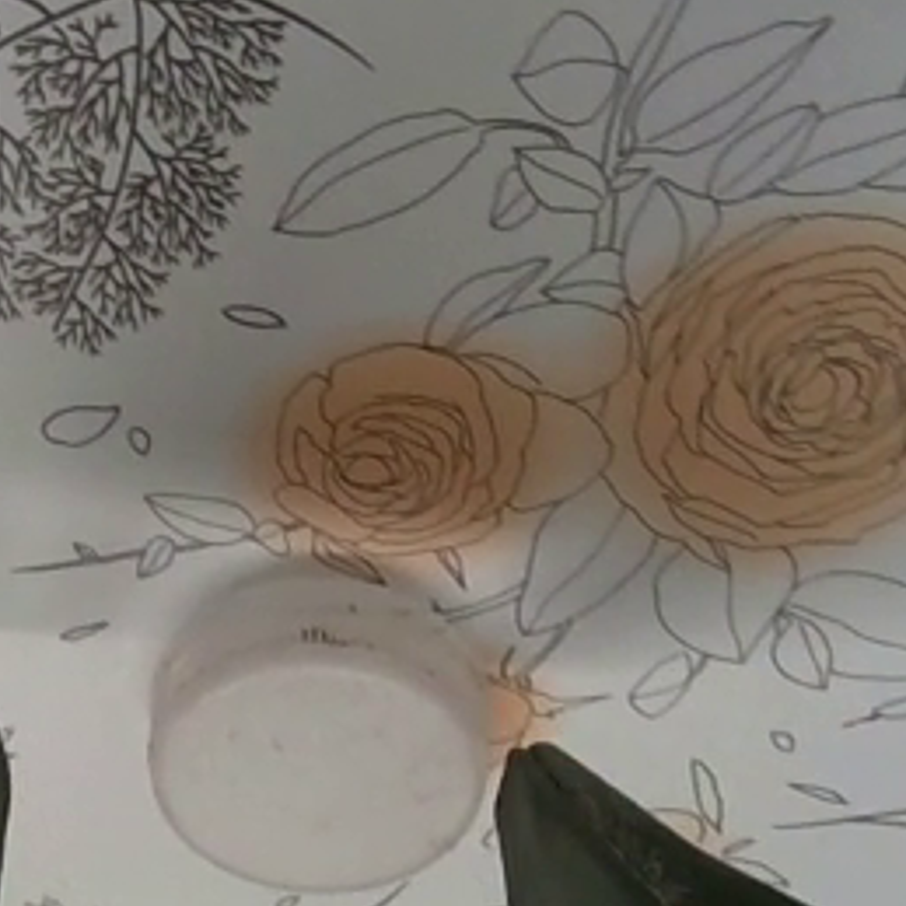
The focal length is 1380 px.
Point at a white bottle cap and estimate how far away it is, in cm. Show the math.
Location: (320, 732)
Endpoints: (152, 734), (484, 734)
Size in pixels = 484 - 152 = 332 px
Physical size ≈ 3.8 cm
Depth = focal length × physical size / size in pixels = 1380 × 3.8 / 332 = 15.8 cm
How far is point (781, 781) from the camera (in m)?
0.170
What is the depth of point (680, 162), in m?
0.124
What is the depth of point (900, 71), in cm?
11.8
